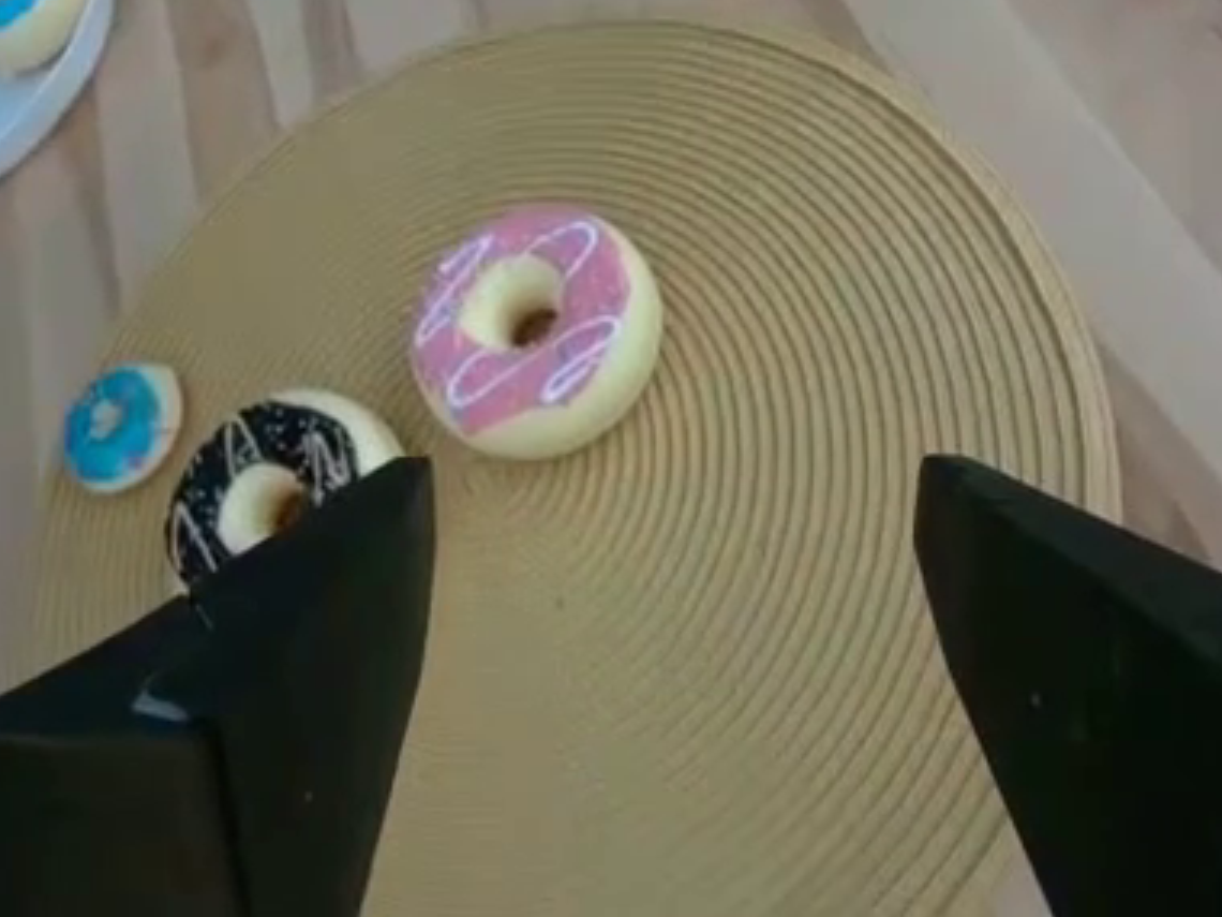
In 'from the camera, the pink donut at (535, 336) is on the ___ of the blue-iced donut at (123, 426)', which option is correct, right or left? right
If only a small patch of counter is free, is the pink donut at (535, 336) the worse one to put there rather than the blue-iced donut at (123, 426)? yes
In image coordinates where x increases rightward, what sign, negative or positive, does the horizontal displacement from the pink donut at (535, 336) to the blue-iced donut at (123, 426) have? negative
